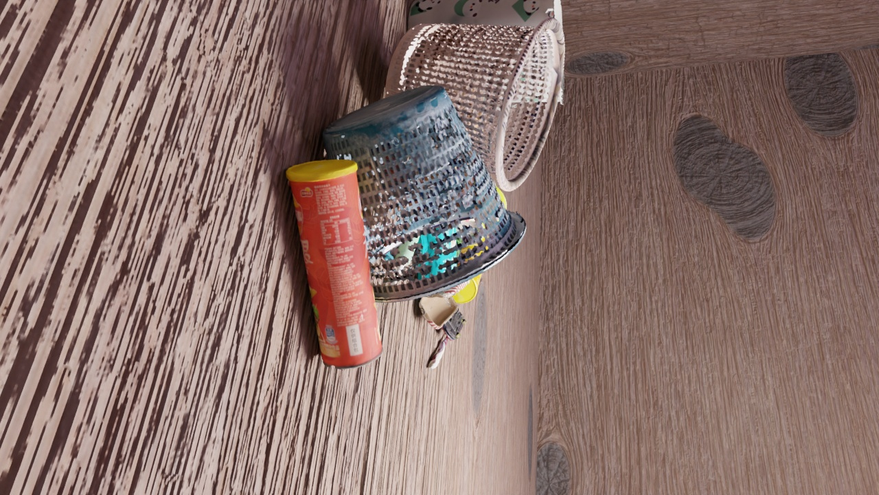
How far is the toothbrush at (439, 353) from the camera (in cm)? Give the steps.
Edges: (447, 337), (430, 368)
True size across the view ~ 6.8 cm
Apparent size = sqrt((447 - 430)**2 + (368 - 337)**2) = 35 px
Focal length ~ 630 px
Distance from the camera = focal length * true size / apparent size = 630 * 6.8 / 35 = 122.4 cm
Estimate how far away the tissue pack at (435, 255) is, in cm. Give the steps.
Edges: (430, 233), (430, 277)
True size across the view ~ 7.8 cm
Apparent size = 277 - 233 = 44 px
Distance from the camera = focal length * true size / apparent size = 630 * 7.8 / 44 = 111.7 cm
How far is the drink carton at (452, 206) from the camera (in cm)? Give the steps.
Edges: (430, 210), (473, 207)
True size across the view ~ 7.7 cm
Apparent size = sqrt((473 - 430)**2 + (210 - 207)**2) = 43 px
Distance from the camera = focal length * true size / apparent size = 630 * 7.7 / 43 = 112.8 cm
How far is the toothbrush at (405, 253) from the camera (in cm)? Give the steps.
Edges: (406, 239), (396, 278)
True size across the view ~ 6.3 cm
Apparent size = sqrt((406 - 396)**2 + (278 - 239)**2) = 40 px
Distance from the camera = focal length * true size / apparent size = 630 * 6.3 / 40 = 99.2 cm
